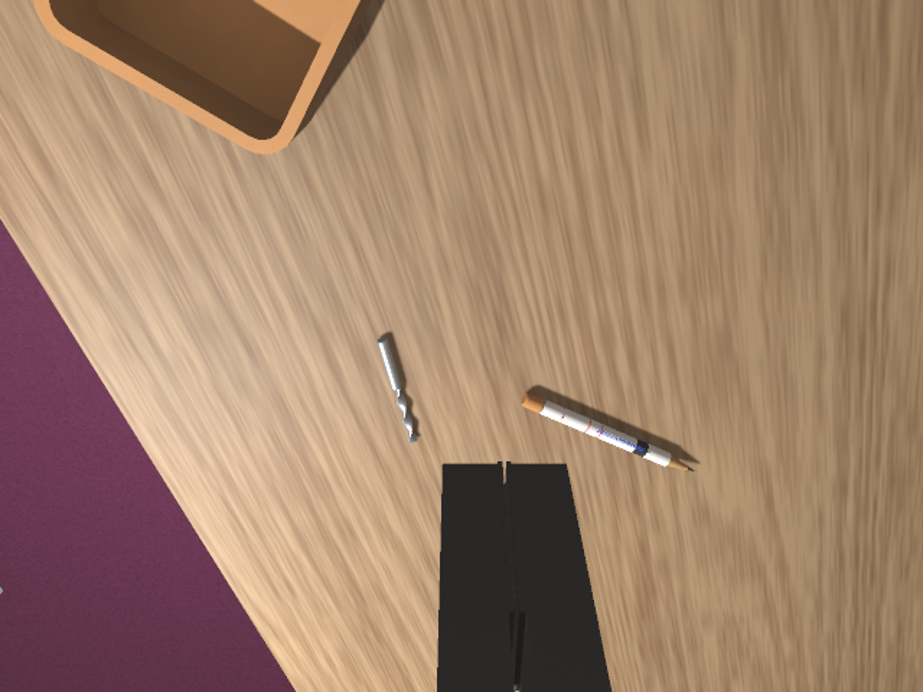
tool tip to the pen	26.6 cm
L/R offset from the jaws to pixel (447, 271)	Left by 1.5 cm
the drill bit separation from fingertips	25.1 cm
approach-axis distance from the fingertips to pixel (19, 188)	23.0 cm
